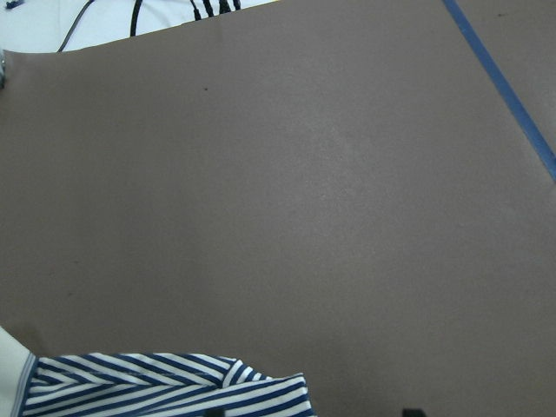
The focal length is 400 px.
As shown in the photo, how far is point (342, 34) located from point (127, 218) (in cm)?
22.5

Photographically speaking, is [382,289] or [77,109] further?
[77,109]

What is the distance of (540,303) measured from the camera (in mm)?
231

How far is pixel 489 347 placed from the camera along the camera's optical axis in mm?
223

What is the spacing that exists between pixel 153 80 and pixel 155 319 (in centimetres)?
19.1

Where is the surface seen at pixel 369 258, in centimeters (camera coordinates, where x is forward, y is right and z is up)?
(25.0, 5.6, -3.2)

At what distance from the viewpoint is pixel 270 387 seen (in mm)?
207

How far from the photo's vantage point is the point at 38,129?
312 millimetres

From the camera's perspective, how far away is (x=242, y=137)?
0.968 ft

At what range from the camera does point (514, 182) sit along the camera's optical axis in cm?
26.4

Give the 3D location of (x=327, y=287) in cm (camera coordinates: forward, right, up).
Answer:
(24.4, 2.9, -4.9)

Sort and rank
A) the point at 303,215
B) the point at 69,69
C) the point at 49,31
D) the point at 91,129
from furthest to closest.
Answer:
the point at 49,31, the point at 69,69, the point at 91,129, the point at 303,215

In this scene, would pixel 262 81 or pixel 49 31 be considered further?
pixel 49 31

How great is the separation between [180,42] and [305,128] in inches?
5.52

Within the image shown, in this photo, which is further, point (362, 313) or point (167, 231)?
point (167, 231)

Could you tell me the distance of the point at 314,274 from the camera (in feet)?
0.813

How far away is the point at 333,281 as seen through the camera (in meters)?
0.245

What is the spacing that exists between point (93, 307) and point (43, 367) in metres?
0.042

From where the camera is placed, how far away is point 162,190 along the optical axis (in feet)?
0.920

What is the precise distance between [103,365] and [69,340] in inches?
1.27

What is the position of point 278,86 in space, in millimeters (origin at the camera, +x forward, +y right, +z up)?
(313, -1, 94)

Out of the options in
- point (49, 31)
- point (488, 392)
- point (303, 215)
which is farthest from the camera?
point (49, 31)

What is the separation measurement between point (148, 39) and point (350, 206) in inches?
9.05
